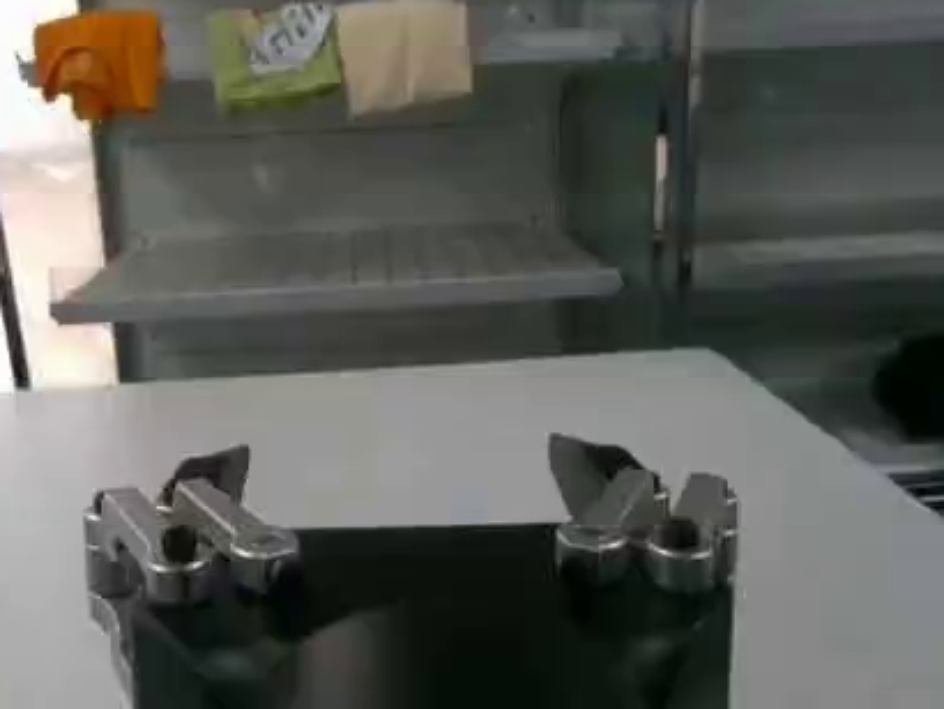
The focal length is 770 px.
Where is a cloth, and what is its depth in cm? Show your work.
Location: (406, 33)
Edge pixels: (344, 61), (467, 43)
Apparent size = √((467 − 344)² + (61 − 43)²) = 124 px
Actual size ≈ 18.2 cm
Depth = focal length × actual size / apparent size = 770 × 18.2 / 124 = 113.0 cm
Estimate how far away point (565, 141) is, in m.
1.503
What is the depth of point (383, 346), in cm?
158.4
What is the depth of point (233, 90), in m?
1.110
